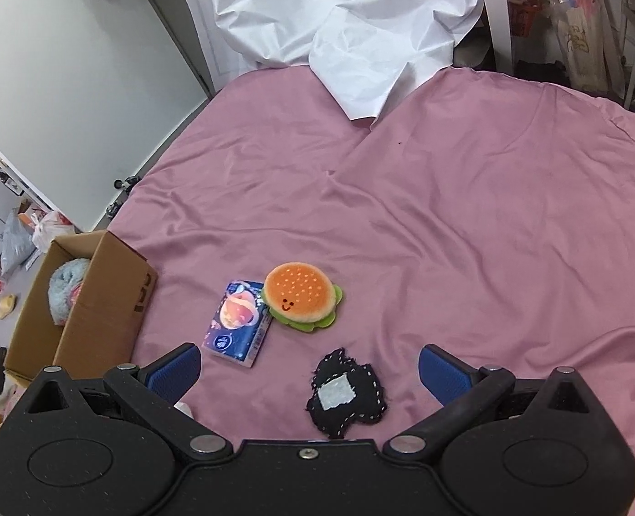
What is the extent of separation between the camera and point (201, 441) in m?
0.06

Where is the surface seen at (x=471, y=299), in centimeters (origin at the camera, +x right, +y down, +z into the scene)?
(11.9, 3.2, 24.3)

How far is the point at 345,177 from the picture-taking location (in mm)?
356

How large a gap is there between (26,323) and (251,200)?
13.78 inches

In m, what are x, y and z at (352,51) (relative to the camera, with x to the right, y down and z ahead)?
(0.062, -0.353, 0.502)

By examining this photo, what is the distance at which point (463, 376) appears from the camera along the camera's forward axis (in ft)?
0.30

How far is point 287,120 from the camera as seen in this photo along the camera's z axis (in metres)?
0.47

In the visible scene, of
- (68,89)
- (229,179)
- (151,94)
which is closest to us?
(229,179)

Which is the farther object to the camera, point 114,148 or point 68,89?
point 114,148

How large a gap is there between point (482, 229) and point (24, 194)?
196.6 centimetres

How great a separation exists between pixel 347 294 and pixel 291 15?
594 mm

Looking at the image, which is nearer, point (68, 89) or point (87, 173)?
point (68, 89)

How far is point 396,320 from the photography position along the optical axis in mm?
255

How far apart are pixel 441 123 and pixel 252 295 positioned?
0.29 m

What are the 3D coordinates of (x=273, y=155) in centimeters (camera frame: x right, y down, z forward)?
(-5.7, -13.4, 43.2)

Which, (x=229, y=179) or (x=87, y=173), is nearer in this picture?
(x=229, y=179)

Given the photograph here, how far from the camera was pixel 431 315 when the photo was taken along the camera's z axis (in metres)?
0.25

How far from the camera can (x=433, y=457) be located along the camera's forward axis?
0.177 feet

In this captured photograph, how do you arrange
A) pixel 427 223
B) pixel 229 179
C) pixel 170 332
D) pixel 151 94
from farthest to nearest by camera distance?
pixel 151 94
pixel 229 179
pixel 170 332
pixel 427 223

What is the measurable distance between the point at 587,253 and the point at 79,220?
5.277 feet

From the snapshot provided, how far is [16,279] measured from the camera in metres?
1.49

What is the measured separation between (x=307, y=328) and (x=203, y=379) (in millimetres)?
116

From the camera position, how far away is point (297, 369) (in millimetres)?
264
